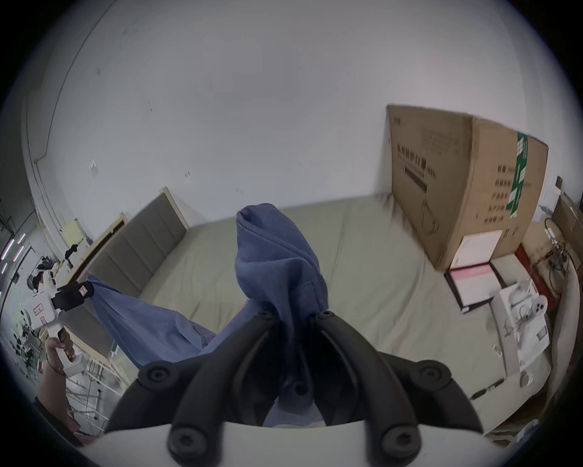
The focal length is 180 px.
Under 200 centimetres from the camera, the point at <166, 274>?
Yep.
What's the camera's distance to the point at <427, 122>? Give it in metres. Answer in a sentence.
The estimated depth of the point at <427, 122> from the camera is 0.389 metres.
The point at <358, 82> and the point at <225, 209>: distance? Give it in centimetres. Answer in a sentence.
The point at <358, 82> and the point at <225, 209> are 112.7 centimetres apart.
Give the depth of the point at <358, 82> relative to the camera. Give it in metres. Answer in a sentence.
The z-distance from the camera to the point at <358, 82> is 0.613 metres.
